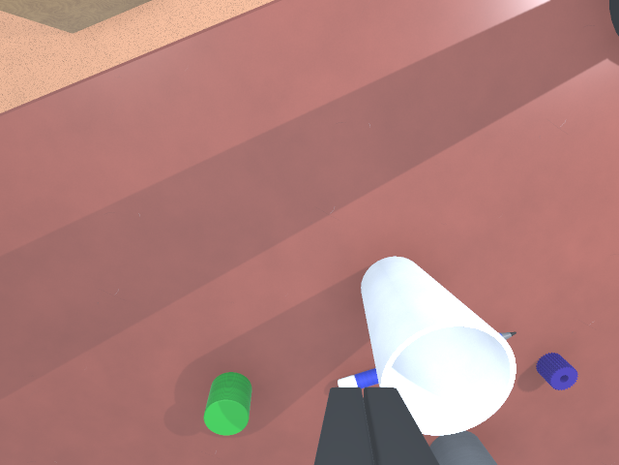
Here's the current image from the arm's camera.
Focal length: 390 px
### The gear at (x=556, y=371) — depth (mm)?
313

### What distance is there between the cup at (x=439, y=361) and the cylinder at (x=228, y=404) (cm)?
15.4

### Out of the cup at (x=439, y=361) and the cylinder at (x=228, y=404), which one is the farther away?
cylinder

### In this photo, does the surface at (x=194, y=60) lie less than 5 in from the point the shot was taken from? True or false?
False

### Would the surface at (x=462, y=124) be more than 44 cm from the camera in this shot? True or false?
False

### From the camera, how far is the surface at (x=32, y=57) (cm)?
106.0

